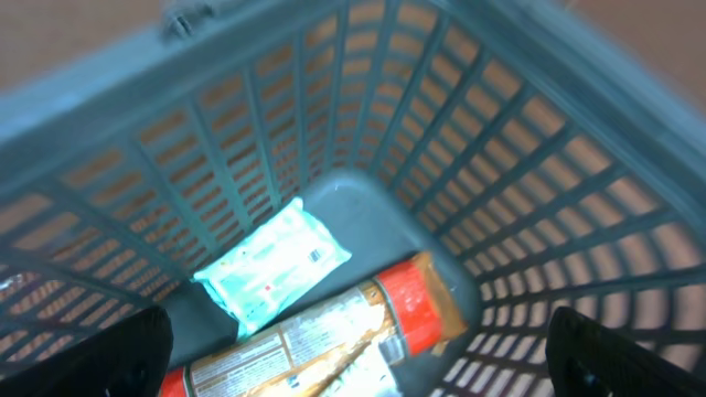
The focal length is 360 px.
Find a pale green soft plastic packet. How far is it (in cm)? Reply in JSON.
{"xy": [282, 259], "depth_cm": 34.9}
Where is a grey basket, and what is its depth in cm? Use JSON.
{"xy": [467, 98], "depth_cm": 25.1}
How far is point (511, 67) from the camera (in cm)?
21.5
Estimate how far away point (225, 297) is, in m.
0.325
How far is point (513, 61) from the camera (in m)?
0.212
